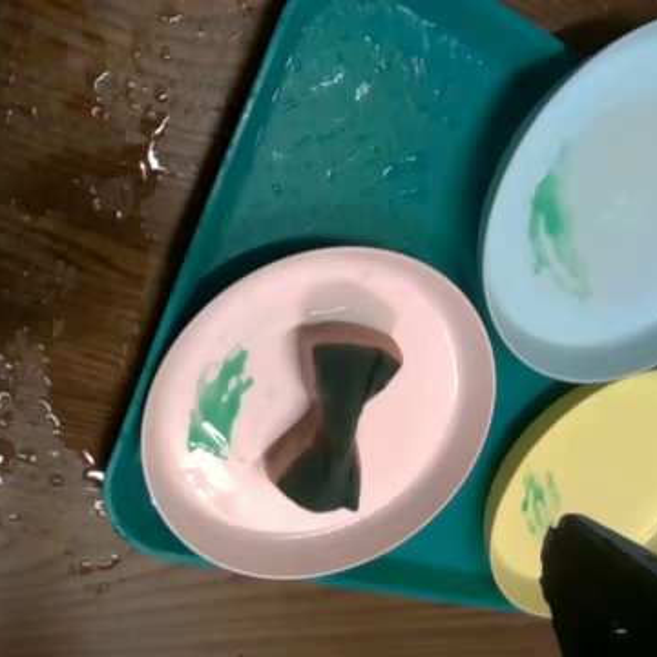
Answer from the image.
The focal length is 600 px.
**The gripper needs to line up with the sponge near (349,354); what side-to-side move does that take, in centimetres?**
4.1 right

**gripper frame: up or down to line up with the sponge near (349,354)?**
down

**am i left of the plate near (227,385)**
Nope.

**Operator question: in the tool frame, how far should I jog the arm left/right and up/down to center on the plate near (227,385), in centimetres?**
1.7 left, 8.2 down

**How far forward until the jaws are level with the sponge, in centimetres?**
17.0

